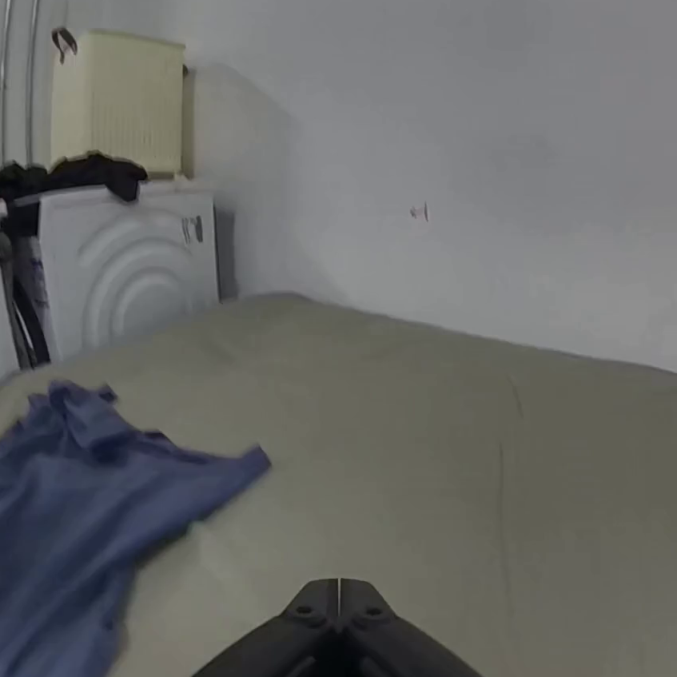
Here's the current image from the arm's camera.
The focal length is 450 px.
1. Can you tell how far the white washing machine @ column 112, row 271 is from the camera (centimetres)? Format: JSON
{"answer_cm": 96.7}
